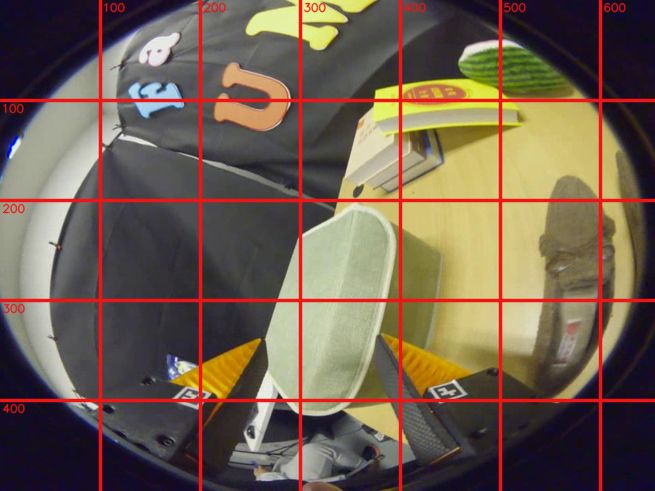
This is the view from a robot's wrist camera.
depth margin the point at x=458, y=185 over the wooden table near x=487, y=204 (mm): 68
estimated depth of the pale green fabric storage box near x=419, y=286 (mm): 263
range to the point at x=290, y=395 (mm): 192
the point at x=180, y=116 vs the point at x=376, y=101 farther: point at x=180, y=116
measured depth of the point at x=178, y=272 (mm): 832
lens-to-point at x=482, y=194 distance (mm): 273
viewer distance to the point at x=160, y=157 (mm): 827
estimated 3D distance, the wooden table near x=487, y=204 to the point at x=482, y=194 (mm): 27
